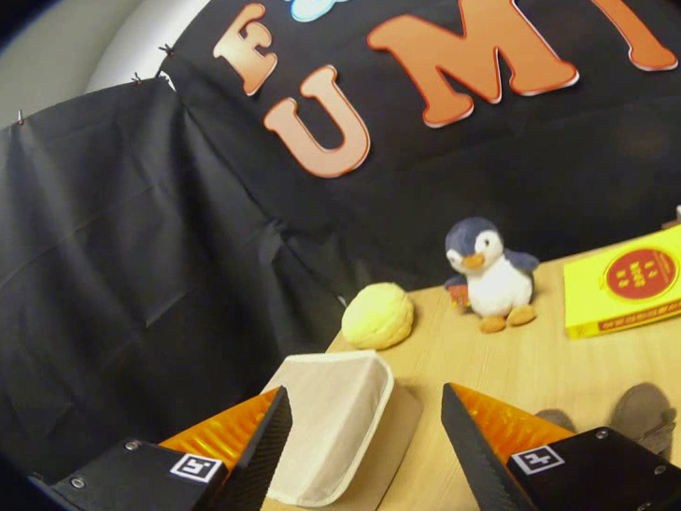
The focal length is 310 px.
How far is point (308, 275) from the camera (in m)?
1.18
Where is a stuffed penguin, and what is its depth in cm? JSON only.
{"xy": [493, 275], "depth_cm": 46.8}
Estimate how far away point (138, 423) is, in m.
0.57
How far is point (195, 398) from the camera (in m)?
0.75
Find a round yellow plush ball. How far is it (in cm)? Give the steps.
Location: (377, 315)
Opposite edges: (343, 314), (414, 318)
Size in the image = √((414 − 343)² + (318 − 314)²) = 71 px
True size ≈ 14.6 cm
Distance from the camera = focal length × true size / size in the image = 310 × 14.6 / 71 = 63.7 cm
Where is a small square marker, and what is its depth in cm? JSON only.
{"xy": [536, 459], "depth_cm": 6.2}
